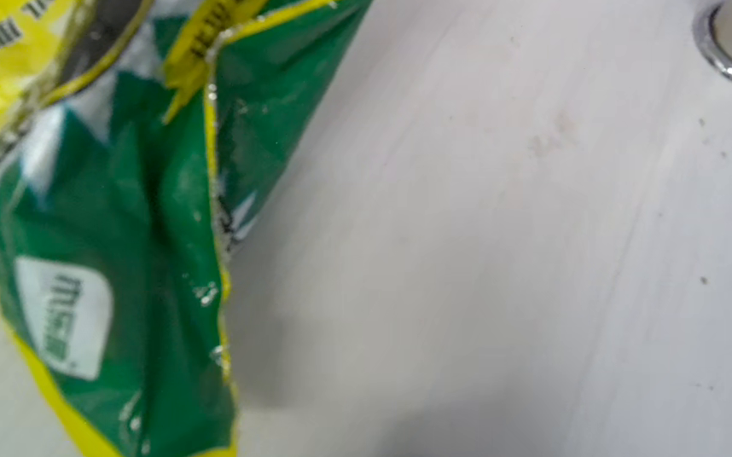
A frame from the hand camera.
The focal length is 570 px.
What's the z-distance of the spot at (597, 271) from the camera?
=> Approx. 162 millimetres
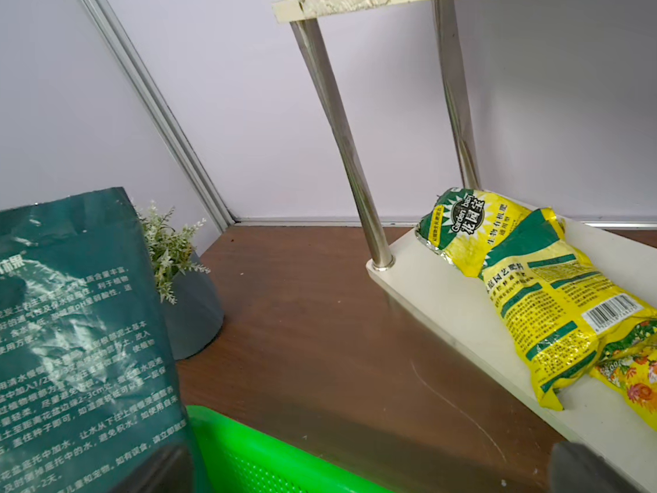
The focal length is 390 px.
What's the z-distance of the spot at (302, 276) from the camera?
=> Approx. 664 millimetres
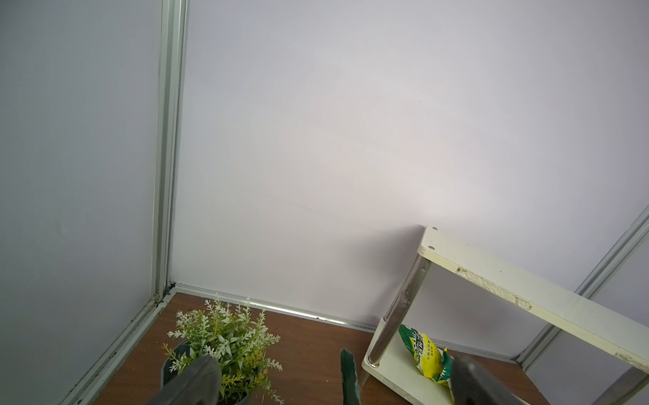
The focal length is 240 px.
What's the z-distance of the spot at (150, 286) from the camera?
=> Approx. 579 millimetres
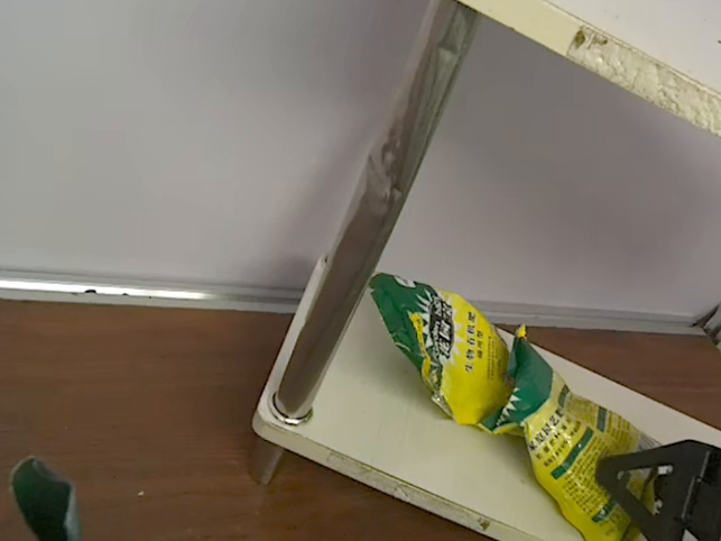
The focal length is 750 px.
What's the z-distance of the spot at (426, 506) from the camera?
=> Approx. 501 millimetres
